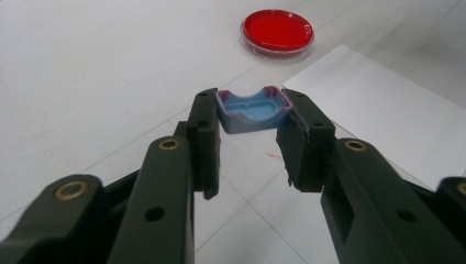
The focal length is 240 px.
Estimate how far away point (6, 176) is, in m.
0.158
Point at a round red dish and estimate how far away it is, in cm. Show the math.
Location: (277, 30)
Opposite edges: (243, 30), (312, 30)
Size in pixels = 312 - 243 = 69 px
Real size ~ 7.5 cm
Distance from the camera = focal length * real size / size in pixels = 240 * 7.5 / 69 = 26.1 cm
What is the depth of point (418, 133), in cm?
19.7
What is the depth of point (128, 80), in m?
0.219
